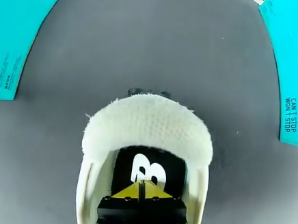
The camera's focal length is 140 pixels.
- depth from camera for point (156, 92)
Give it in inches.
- The camera is 6.0 inches from point (156, 92).
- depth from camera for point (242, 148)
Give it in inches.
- The camera is 5.9 inches from point (242, 148).
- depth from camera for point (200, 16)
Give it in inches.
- The camera is 6.7 inches from point (200, 16).
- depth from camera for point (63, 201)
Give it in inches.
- The camera is 5.3 inches from point (63, 201).
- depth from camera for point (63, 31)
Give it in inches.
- The camera is 6.3 inches from point (63, 31).
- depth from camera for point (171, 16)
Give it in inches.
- The camera is 6.6 inches from point (171, 16).
